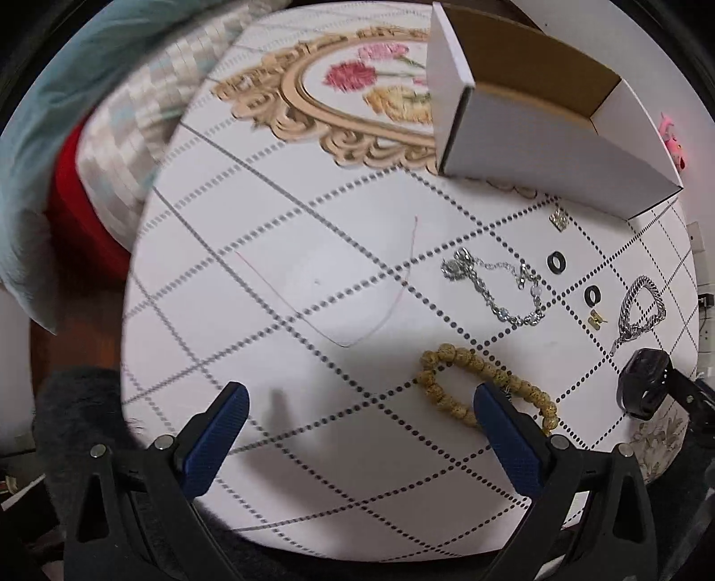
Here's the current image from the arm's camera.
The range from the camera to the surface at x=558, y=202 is 143 millimetres.
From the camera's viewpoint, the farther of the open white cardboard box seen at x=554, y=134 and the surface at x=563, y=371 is the surface at x=563, y=371.
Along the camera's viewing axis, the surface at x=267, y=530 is 128 millimetres out.
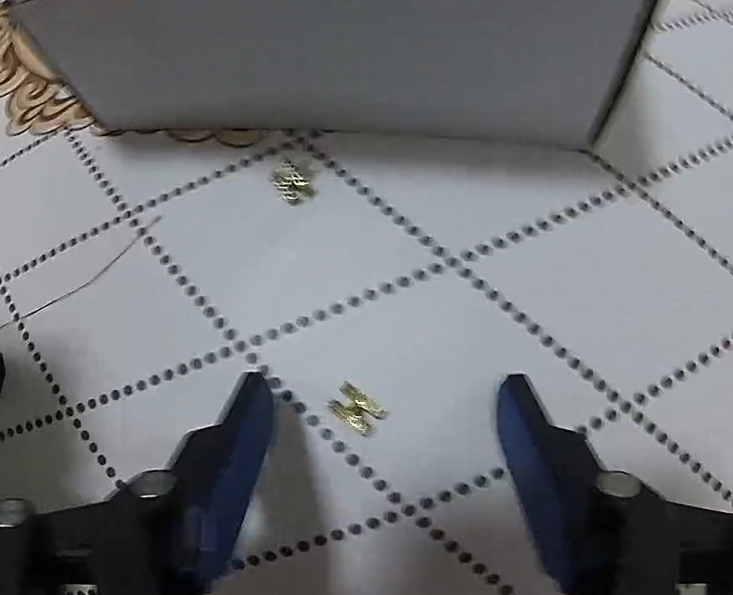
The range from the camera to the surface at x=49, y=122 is 178 millimetres.
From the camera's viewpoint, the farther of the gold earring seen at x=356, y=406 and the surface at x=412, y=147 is the surface at x=412, y=147.
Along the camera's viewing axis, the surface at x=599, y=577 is 64 millimetres out.
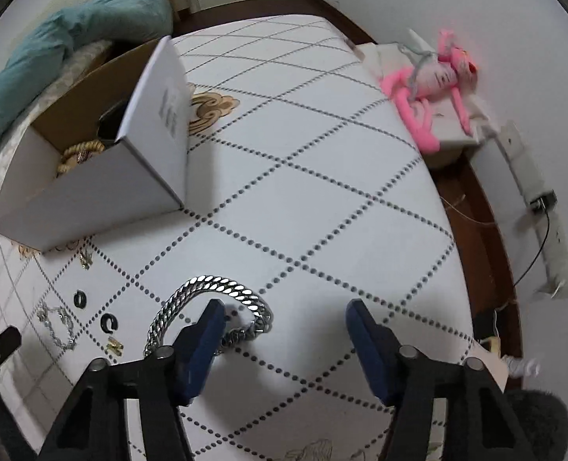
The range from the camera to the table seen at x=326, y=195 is 145 millimetres.
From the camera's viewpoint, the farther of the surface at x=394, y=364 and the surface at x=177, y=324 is the surface at x=177, y=324.
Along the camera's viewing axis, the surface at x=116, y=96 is 152 millimetres out.
